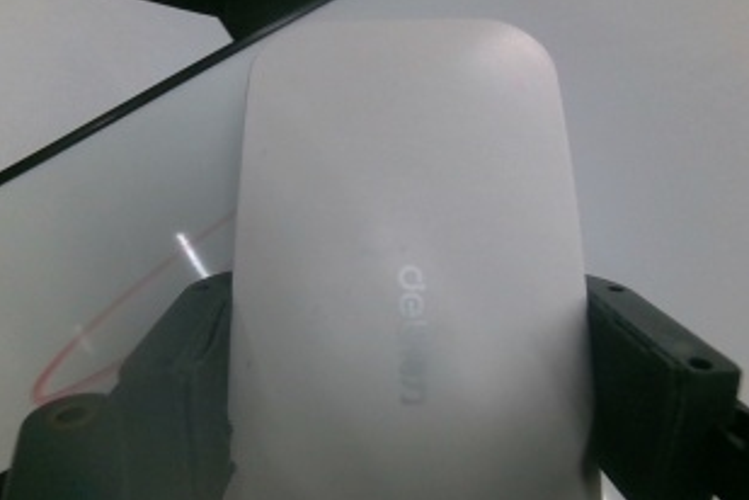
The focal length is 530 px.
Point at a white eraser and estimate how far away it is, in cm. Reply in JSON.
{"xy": [408, 370], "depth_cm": 8.1}
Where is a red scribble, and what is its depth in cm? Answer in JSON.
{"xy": [163, 268], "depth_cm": 11.7}
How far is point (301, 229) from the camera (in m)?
0.087
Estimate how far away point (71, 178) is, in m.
0.122
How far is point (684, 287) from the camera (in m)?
0.114
